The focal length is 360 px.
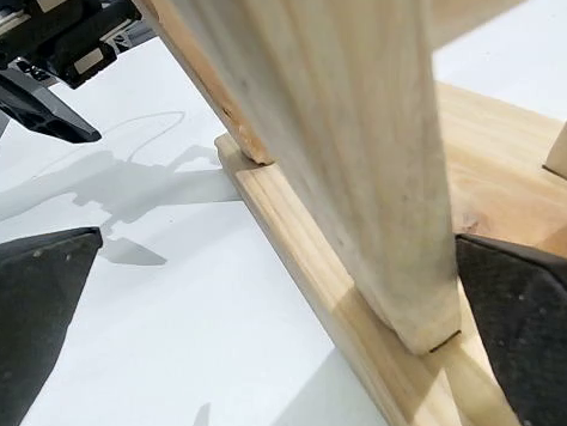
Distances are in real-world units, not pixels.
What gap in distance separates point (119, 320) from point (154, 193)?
11.2cm

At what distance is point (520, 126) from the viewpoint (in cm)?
17.1

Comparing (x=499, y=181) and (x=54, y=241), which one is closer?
(x=54, y=241)

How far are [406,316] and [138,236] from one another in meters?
0.195

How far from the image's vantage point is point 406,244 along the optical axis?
82 millimetres

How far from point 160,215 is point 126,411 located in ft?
0.424

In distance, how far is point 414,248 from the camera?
0.083m

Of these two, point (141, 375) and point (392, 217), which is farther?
point (141, 375)

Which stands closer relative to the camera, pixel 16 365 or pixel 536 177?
pixel 16 365

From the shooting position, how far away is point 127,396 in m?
0.158

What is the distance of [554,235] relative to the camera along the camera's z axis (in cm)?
12.5

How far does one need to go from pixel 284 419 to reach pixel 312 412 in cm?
1.1

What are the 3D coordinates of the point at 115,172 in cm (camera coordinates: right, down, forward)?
(-15.1, -3.6, 32.4)

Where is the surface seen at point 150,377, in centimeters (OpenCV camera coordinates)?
(-6.0, 7.4, 16.1)

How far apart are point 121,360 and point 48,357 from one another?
10.7cm

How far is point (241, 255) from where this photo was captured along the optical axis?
0.654ft

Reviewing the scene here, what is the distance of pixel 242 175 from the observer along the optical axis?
224mm

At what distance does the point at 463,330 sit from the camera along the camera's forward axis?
0.355 feet

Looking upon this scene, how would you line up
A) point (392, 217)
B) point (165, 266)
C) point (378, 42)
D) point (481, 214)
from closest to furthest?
point (378, 42)
point (392, 217)
point (481, 214)
point (165, 266)

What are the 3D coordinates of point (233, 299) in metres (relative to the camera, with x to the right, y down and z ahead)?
(-0.025, 0.043, 0.178)

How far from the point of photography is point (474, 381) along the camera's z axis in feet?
0.323

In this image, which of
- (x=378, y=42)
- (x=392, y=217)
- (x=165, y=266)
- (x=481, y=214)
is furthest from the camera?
(x=165, y=266)
